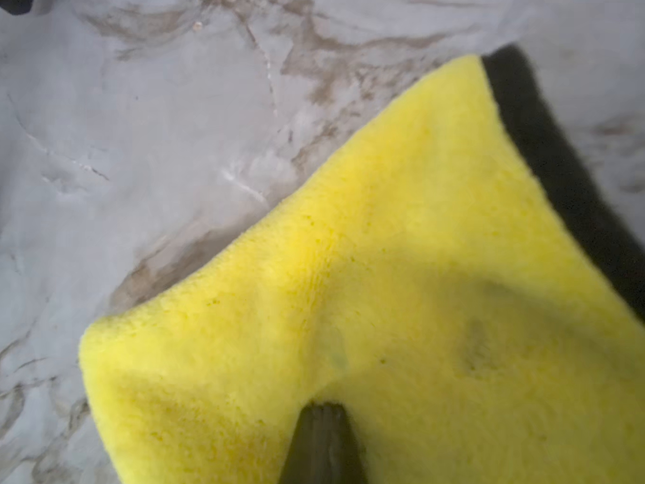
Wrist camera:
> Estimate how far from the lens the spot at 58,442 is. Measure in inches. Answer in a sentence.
That's 5.3 in.
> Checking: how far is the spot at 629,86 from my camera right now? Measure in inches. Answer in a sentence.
Its depth is about 3.5 in.
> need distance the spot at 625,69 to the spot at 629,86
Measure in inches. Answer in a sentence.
That's roughly 0.2 in.
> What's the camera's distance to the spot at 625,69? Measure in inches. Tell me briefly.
Estimated at 3.6 in.
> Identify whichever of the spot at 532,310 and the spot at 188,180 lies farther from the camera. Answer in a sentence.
My answer is the spot at 188,180.
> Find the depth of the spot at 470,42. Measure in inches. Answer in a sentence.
It's roughly 4.1 in from the lens.
